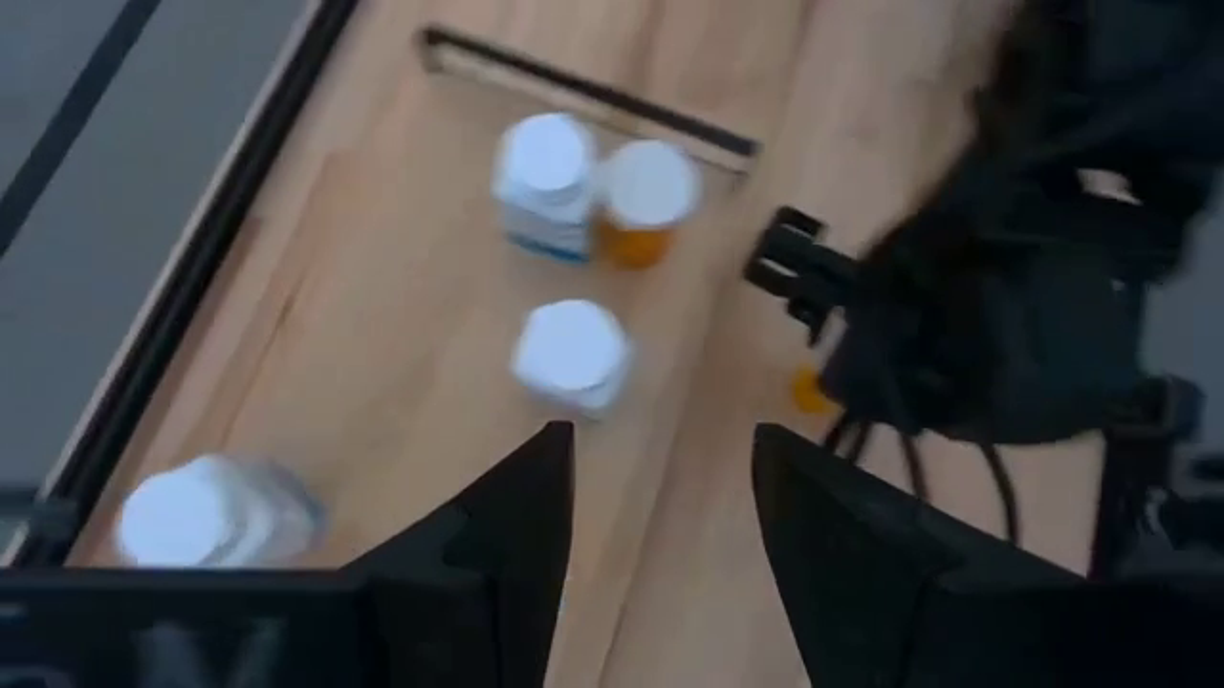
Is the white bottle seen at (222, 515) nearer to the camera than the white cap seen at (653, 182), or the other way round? The white bottle
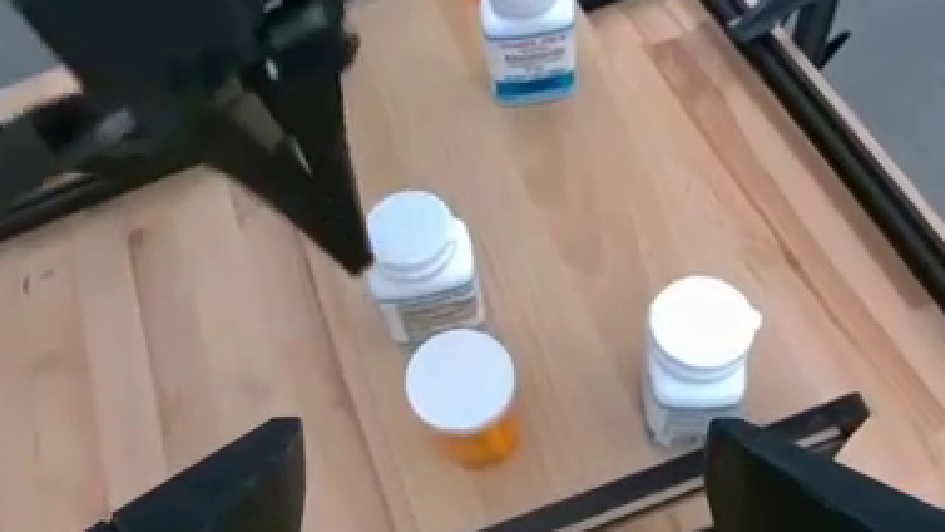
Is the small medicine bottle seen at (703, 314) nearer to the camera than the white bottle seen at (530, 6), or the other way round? The small medicine bottle
